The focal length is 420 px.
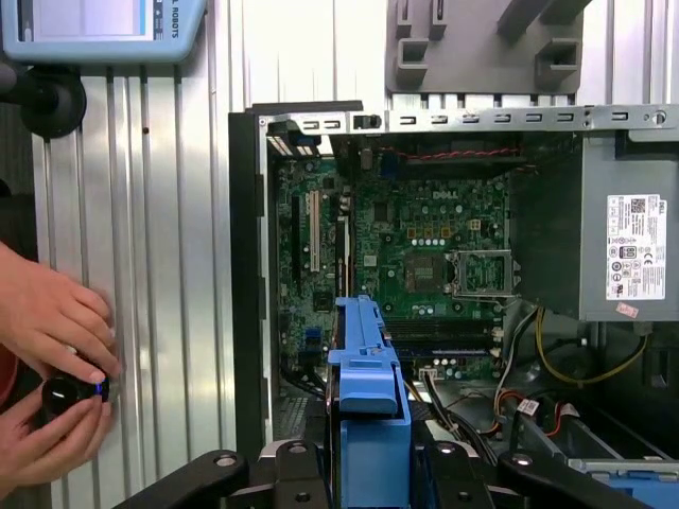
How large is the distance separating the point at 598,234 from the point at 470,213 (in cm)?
15.3

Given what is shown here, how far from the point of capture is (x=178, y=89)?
18.90 inches

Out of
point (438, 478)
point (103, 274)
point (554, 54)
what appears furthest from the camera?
point (103, 274)

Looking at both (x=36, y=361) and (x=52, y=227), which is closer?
(x=36, y=361)

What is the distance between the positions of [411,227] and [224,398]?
293 mm

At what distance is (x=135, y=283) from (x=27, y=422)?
0.18 meters

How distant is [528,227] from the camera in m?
0.40

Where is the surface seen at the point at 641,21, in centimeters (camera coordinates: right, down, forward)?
(32.8, -25.6, 44.9)

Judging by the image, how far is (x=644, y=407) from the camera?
0.37 m

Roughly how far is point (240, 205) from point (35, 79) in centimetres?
33.1

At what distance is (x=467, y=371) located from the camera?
1.503ft

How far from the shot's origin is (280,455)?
11.0cm

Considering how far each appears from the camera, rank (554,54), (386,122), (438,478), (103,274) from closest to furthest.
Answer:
(438,478) → (386,122) → (554,54) → (103,274)

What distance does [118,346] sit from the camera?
0.50 m

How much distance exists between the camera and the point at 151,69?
47.9 centimetres

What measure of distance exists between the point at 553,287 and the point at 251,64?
1.278 ft

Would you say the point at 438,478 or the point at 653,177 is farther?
the point at 653,177

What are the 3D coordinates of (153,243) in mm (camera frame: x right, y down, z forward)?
(-214, -19, 490)

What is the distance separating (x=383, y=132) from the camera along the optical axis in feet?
0.97

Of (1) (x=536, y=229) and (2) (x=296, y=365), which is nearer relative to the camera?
(1) (x=536, y=229)

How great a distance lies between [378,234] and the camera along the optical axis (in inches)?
17.94

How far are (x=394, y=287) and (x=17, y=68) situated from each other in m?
0.45

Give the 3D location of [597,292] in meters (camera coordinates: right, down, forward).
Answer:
(0.194, 0.024, 0.310)
